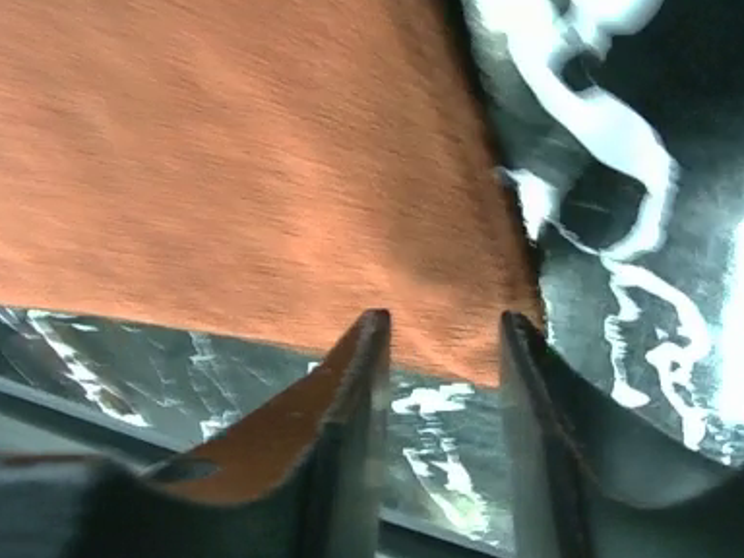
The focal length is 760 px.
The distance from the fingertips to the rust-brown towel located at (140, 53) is 81mm.
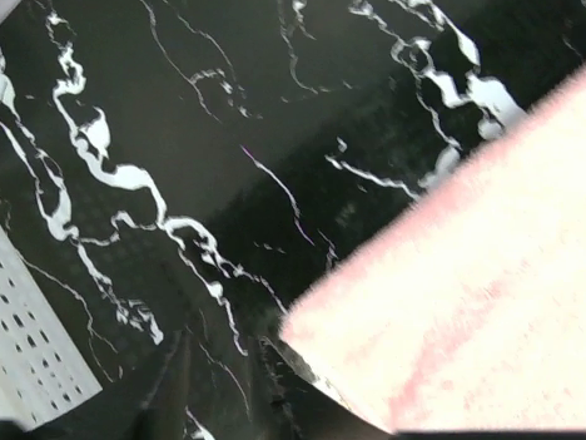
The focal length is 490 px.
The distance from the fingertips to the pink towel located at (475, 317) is 114mm.
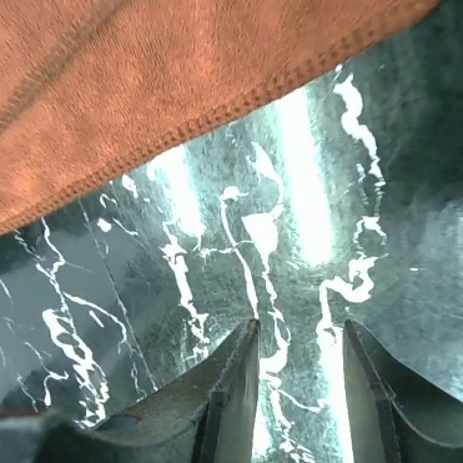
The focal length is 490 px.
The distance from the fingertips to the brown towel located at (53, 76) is 136mm.
